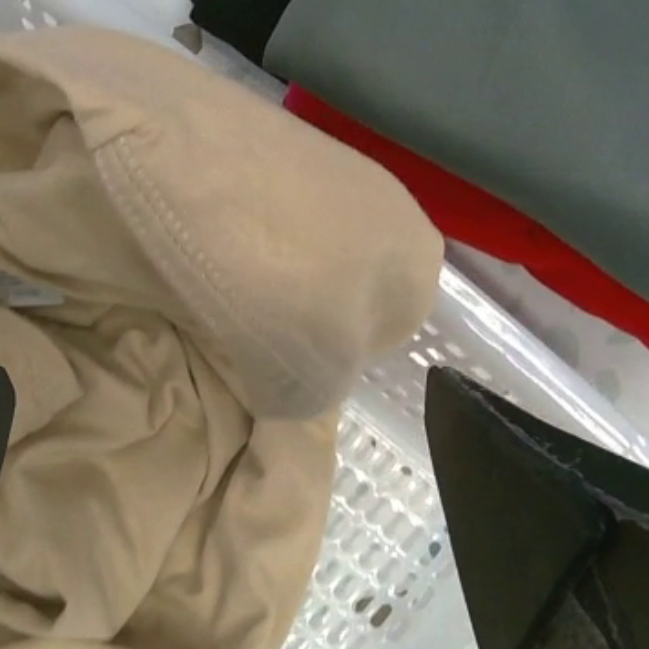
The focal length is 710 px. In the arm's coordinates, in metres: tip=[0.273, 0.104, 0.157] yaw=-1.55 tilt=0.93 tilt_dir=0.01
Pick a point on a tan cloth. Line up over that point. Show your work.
Tan cloth: at (232, 259)
Where the gripper would land: (222, 359)
Gap right in the picture ≈ 0.004 m
Gap up in the picture ≈ 0.026 m
Picture right, in the arm's axes = (cos(yaw), sin(yaw)) = (cos(-1.55), sin(-1.55)) = (0.021, -1.000)
Picture up, in the arm's axes = (-sin(yaw), cos(yaw)) = (1.000, 0.021)
Move = gap right × picture right + gap up × picture up = 0.004 × (0.021, -1.000) + 0.026 × (1.000, 0.021) = (0.026, -0.003) m
New position = tip + move = (0.273, 0.104) + (0.026, -0.003) = (0.299, 0.101) m
Distance to move = √(0.026² + (-0.003)²) = 0.026 m
Lined up already (within 0.02 m)? 0.026 ≥ 0.02, so no
